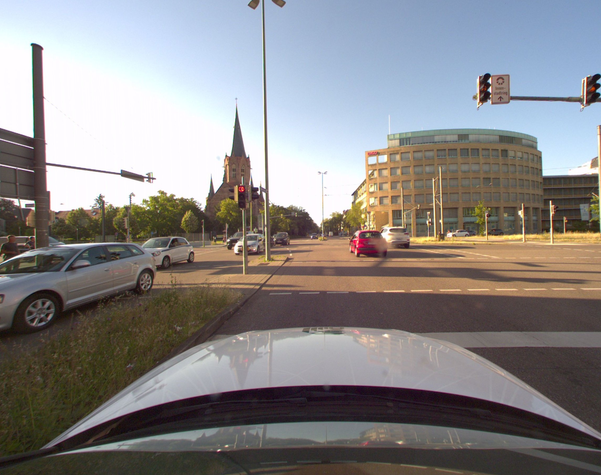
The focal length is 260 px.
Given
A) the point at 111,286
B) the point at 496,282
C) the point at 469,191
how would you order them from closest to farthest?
the point at 111,286
the point at 496,282
the point at 469,191

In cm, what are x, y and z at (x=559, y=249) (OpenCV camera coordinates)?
(1629, 78, 1481)

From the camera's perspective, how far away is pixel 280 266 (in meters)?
11.1

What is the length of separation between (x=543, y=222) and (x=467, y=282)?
92.5 meters

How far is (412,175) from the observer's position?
59920mm

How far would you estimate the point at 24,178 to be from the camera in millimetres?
14138

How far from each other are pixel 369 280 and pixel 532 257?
10.1 metres

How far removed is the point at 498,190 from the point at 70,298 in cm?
7535

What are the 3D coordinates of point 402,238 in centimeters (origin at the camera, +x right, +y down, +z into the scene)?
(743, 4, 1784)

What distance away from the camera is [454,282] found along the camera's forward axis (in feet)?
22.7

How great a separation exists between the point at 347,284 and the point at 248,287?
279cm

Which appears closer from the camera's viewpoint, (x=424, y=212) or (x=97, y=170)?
(x=97, y=170)

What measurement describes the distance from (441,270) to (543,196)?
8459 cm

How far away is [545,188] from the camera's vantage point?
228 ft

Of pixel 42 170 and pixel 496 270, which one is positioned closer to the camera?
pixel 496 270

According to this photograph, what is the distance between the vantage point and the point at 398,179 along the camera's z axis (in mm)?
61059

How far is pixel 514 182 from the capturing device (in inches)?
2332

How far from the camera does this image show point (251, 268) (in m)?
11.1

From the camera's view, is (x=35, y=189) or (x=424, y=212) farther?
(x=424, y=212)

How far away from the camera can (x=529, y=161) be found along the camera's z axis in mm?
60612

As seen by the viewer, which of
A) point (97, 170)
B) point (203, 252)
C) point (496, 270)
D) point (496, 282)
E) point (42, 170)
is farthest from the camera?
point (203, 252)

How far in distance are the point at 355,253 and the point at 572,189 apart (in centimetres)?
9460

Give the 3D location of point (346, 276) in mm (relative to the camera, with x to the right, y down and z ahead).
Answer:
(1542, 1260, 8287)
